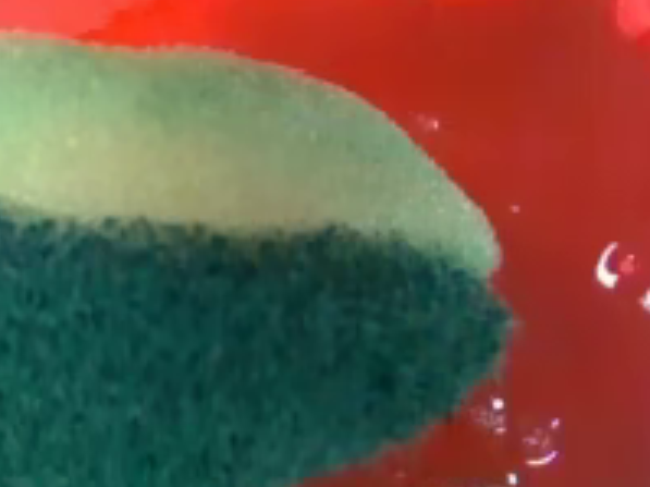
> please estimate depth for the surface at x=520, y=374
24.9 centimeters
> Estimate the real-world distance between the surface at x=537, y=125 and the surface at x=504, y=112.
0.8 centimeters
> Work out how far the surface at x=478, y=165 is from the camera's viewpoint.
23.0 centimeters
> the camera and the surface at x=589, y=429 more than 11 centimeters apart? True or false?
True
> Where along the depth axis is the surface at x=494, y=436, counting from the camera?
25.2 centimeters
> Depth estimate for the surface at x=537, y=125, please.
23.1 centimeters
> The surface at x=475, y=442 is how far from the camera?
25.1 centimeters
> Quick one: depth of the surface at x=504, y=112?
22.8 centimeters
